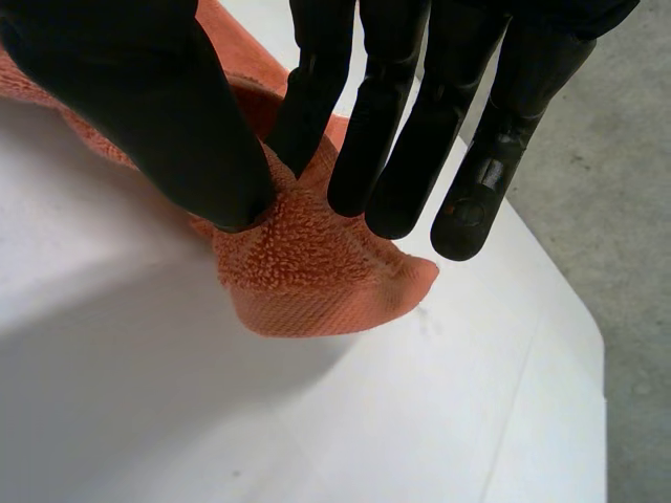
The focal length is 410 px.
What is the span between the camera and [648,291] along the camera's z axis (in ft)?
1.863

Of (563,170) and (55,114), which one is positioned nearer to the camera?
(55,114)

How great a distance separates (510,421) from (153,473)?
0.268 meters

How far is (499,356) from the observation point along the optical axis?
14.08 inches

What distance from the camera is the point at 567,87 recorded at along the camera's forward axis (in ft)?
1.785

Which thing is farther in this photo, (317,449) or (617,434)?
(617,434)

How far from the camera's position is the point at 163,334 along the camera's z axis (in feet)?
0.598

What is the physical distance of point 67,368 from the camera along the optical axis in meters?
0.153

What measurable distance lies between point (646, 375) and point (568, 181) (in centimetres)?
31.1

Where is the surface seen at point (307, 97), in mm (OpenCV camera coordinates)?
(-8, -52, 144)

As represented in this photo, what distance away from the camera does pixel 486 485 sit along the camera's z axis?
0.872 ft

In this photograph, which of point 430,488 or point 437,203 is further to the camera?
point 437,203

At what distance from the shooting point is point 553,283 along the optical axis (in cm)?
56.7

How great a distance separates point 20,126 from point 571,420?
1.561ft

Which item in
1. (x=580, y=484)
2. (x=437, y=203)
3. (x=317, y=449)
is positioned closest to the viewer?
(x=317, y=449)

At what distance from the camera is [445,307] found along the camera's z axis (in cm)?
34.1

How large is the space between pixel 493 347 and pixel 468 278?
69 mm

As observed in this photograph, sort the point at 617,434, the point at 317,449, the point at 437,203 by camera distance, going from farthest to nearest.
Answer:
the point at 617,434 > the point at 437,203 > the point at 317,449

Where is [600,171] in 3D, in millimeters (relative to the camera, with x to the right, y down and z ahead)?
(363, -104, 554)

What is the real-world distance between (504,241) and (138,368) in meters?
0.464

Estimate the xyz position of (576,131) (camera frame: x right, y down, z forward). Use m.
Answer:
(0.331, -0.158, 0.554)

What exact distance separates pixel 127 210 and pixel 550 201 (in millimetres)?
579

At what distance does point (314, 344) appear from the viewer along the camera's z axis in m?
0.235
